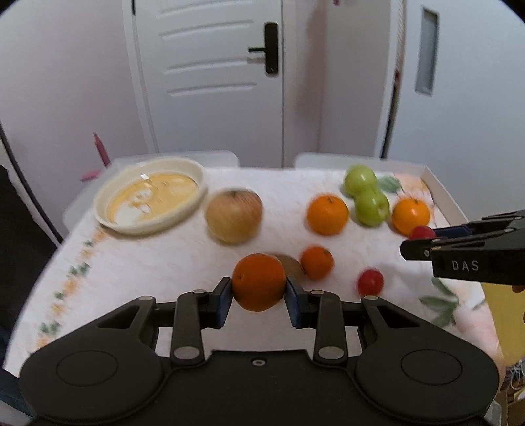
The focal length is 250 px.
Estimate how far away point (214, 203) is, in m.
0.281
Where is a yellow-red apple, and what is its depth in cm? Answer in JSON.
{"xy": [234, 216], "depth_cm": 27.2}
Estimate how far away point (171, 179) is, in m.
0.423
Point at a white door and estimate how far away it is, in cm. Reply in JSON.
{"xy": [210, 75], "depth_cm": 106.1}
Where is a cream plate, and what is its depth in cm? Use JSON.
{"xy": [105, 213], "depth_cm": 34.7}
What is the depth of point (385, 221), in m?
0.336
